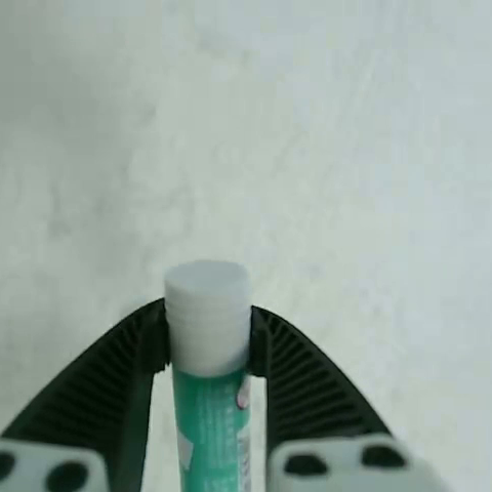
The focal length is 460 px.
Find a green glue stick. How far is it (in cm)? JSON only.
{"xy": [207, 292], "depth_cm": 11.4}
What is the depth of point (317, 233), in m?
0.23
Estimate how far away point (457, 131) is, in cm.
22.5
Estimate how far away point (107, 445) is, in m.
0.08
